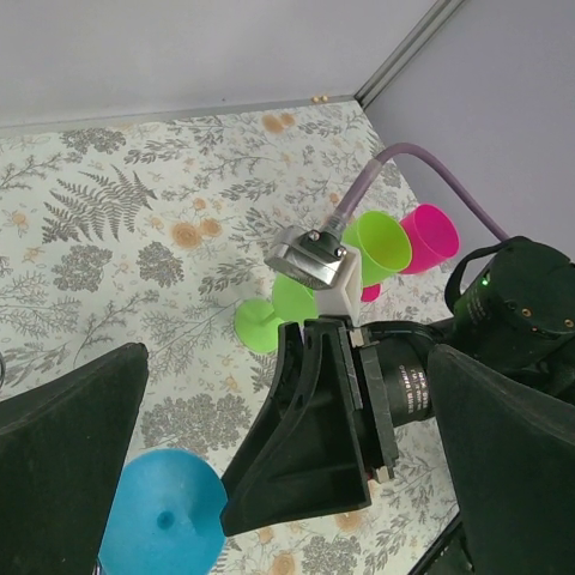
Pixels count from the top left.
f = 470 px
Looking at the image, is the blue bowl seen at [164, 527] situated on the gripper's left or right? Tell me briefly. Left, no doubt.
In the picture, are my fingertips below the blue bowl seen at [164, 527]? No.
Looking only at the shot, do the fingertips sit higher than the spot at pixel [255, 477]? Yes.
